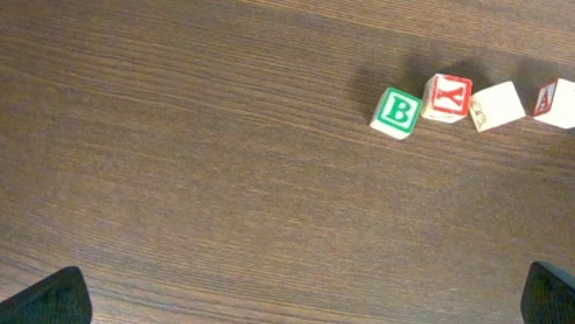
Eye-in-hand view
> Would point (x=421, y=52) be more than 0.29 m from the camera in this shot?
yes
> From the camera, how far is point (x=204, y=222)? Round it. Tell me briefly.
Point (x=204, y=222) has a depth from the camera of 0.37 m.
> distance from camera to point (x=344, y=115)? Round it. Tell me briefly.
Point (x=344, y=115) appears at a camera distance of 0.38 m.
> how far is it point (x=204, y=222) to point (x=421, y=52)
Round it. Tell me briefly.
The vector from point (x=204, y=222) to point (x=421, y=52) has a length of 0.24 m.
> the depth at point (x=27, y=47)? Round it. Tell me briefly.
Measured from the camera, point (x=27, y=47) is 0.39 m away.
